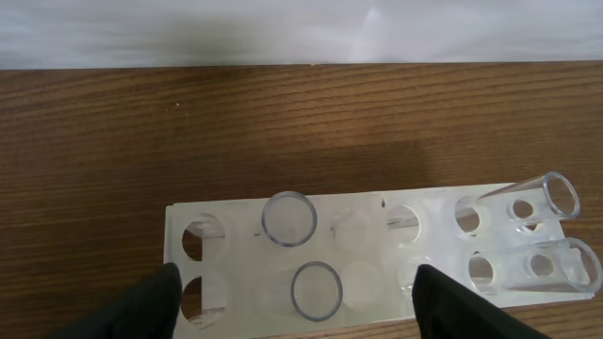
Side to side, the width of the test tube at 289,217 is about 2.4 centimeters.
The camera depth at the test tube at 289,217 is 13.2 centimeters.
